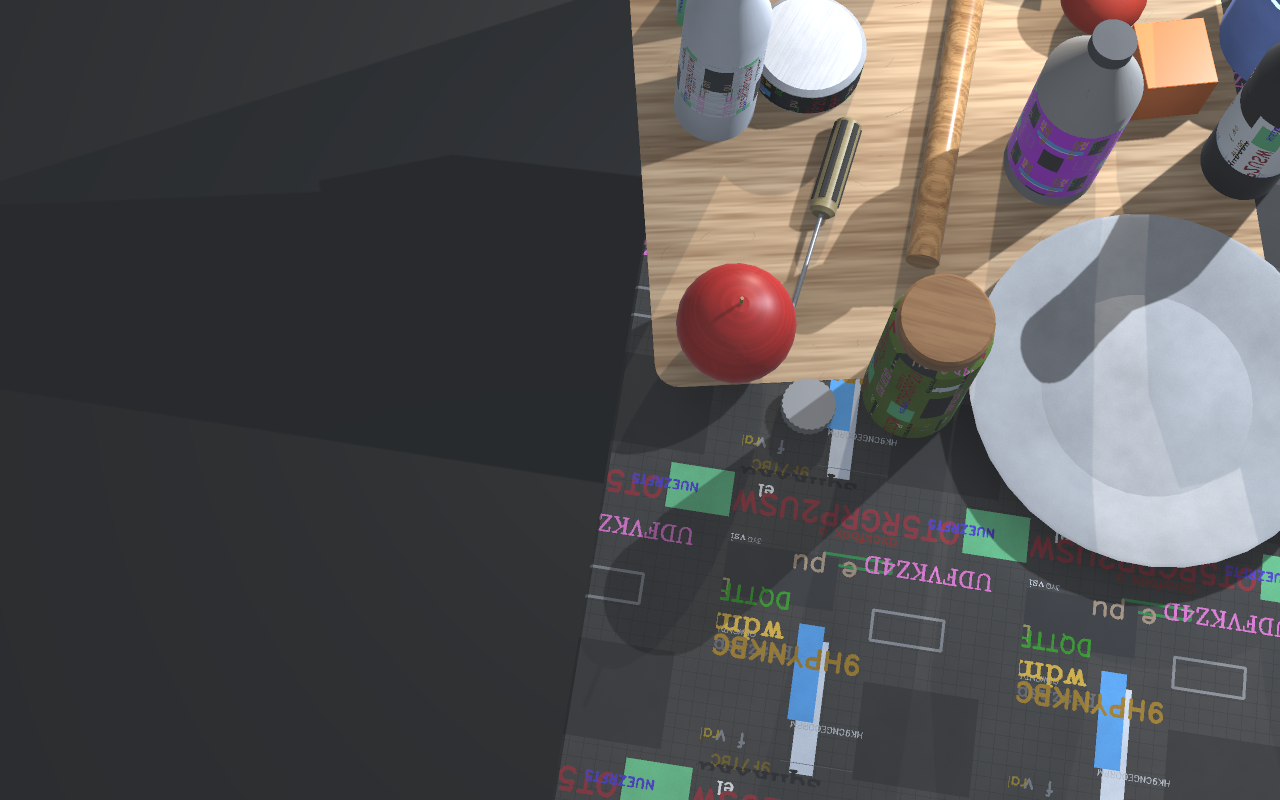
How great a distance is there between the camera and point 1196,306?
4.933 ft

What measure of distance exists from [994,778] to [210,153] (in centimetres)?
126.9

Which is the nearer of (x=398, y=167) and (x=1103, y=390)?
(x=1103, y=390)

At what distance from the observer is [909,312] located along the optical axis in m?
1.335

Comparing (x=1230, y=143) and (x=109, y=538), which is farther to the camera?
(x=109, y=538)

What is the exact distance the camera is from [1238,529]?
4.720ft

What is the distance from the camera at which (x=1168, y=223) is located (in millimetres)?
1505

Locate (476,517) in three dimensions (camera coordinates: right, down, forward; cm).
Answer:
(-17.2, 12.3, 218.3)

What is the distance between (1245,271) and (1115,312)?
9.8cm

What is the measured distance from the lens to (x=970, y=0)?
1.553 meters

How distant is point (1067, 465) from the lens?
4.793 feet

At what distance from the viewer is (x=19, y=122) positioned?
2.306 metres

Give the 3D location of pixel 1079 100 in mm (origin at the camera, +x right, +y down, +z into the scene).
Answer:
(295, -201, 1394)

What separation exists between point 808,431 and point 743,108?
0.239 metres

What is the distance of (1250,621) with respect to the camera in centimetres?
143.6

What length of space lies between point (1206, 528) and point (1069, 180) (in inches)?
10.41

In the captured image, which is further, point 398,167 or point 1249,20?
point 398,167
